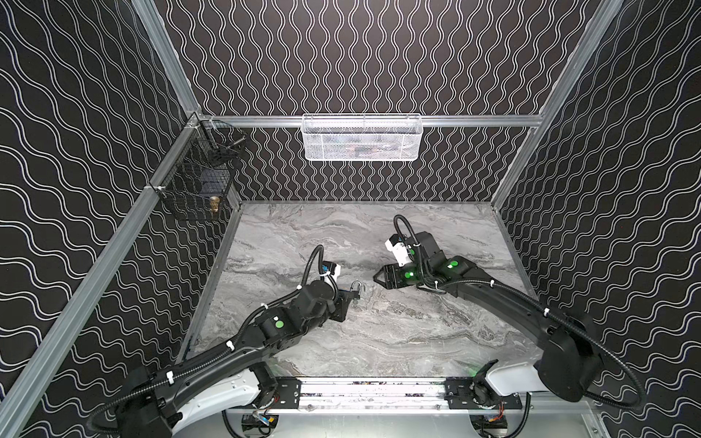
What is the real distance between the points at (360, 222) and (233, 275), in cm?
53.6
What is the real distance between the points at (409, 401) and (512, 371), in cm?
31.1
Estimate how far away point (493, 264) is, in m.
1.03
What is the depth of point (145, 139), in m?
0.72
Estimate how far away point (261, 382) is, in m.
0.64
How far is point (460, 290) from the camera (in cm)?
57.7
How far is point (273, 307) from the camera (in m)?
0.59
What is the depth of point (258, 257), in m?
1.05
